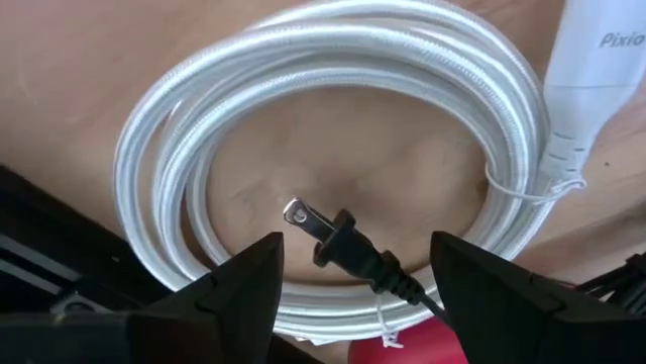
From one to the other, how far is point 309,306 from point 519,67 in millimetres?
123

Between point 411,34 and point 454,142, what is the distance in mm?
51

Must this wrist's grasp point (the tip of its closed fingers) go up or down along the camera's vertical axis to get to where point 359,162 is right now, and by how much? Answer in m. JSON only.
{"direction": "up", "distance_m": 0.028}

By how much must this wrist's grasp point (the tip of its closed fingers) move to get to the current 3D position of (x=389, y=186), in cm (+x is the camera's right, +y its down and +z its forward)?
(1.5, -1.9, 1.9)

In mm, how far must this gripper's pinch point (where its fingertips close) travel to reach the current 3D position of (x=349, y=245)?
7

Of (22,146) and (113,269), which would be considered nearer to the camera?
(22,146)

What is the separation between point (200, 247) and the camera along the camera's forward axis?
0.14 meters

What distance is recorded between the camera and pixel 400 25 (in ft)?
0.25

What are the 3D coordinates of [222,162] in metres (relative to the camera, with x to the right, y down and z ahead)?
(-0.039, -0.009, 0.123)

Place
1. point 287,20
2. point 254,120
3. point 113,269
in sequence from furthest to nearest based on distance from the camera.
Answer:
point 113,269 → point 254,120 → point 287,20

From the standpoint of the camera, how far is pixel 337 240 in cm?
11.5

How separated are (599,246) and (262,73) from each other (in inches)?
6.51

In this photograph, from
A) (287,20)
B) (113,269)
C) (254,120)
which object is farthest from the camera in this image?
(113,269)

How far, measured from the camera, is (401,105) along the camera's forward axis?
4.19 inches

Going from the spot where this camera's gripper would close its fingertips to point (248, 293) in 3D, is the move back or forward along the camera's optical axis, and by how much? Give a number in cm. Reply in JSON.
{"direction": "back", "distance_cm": 3.7}

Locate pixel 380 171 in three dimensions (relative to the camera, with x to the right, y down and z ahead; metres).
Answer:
(0.021, -0.005, 0.124)

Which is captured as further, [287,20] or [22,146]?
[22,146]

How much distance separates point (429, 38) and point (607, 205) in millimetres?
115

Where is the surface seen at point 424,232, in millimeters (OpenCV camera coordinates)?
(44, 21, 145)

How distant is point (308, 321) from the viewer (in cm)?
15.2

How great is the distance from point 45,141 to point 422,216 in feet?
0.49

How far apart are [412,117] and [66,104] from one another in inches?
4.60

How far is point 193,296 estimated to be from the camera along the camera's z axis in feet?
0.21

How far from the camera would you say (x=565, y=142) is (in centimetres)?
8.9

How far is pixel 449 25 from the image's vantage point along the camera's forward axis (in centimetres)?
7.9

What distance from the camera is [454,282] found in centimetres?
8.9
